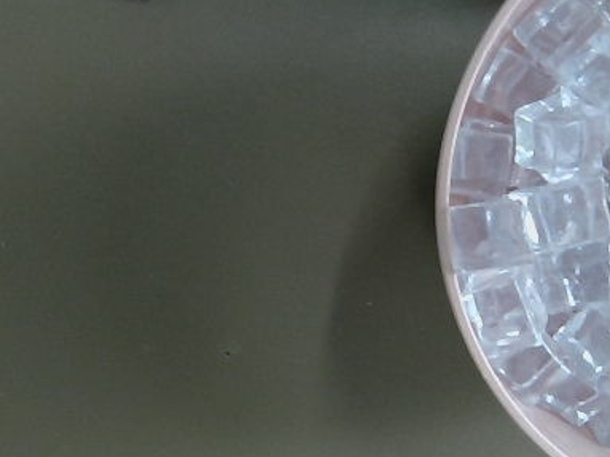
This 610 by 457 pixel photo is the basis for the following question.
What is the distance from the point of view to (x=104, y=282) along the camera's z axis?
313 mm

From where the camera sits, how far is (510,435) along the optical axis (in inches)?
12.48

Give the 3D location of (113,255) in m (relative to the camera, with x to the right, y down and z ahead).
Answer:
(-0.080, 0.011, 0.313)

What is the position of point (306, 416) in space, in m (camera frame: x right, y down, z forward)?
(0.001, 0.081, 0.314)

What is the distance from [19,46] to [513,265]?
0.217 m

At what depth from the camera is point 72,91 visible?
0.313 meters

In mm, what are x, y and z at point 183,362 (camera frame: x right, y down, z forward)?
(-51, 57, 313)

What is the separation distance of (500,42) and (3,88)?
7.89 inches

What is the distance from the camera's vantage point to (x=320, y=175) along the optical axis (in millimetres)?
315

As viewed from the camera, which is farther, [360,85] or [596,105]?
[360,85]

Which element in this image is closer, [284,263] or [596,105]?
[596,105]

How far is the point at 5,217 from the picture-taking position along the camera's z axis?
312mm

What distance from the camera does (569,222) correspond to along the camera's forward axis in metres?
0.239

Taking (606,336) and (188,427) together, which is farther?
(188,427)

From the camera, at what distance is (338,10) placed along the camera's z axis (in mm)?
315

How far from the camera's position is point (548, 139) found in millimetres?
244

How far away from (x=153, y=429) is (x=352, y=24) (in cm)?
19.1

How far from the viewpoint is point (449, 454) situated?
0.316 metres

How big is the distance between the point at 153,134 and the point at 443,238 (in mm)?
147

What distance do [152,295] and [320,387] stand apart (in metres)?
0.082

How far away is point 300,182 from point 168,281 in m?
0.070
